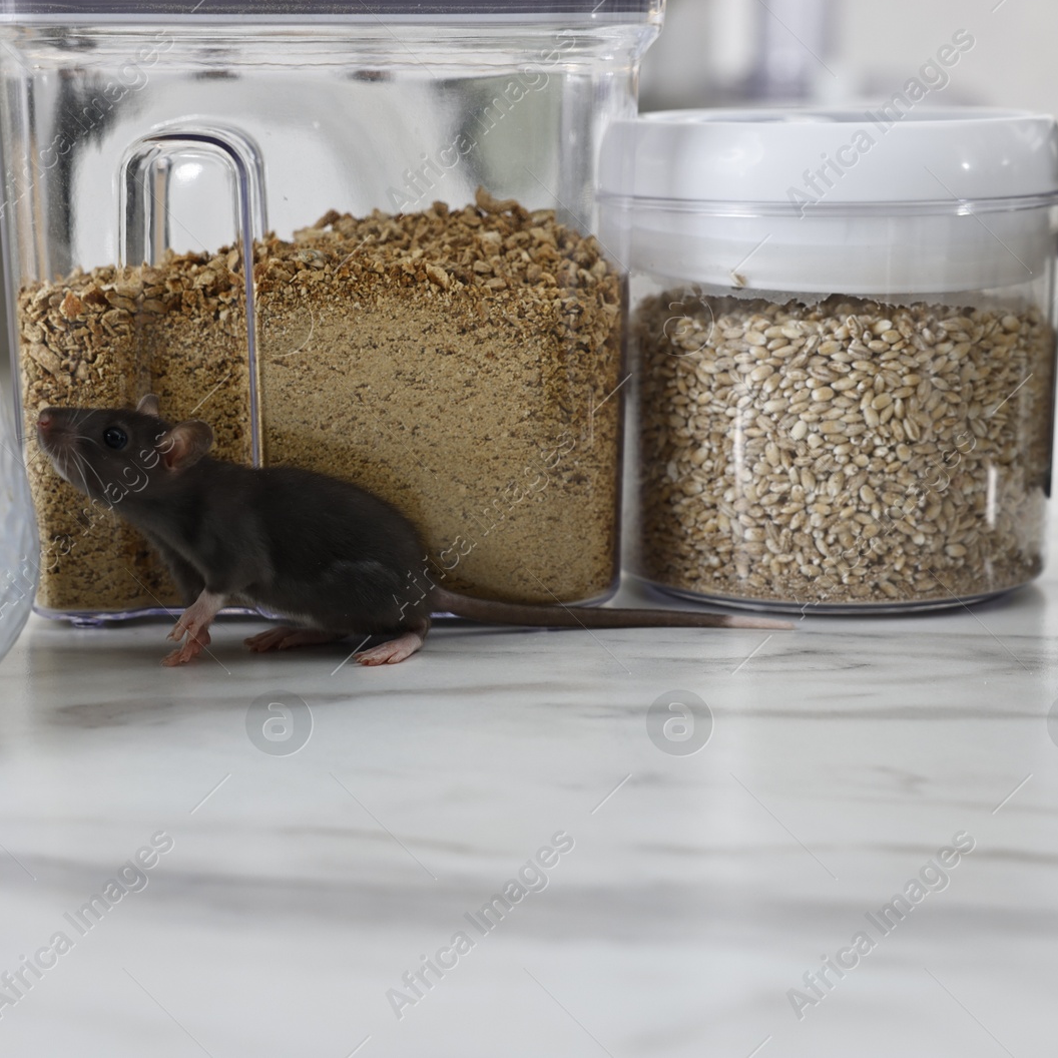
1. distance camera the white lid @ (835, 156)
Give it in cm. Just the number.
63.0
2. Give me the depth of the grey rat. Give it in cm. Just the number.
62.2
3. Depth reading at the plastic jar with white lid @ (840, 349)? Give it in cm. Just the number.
64.0
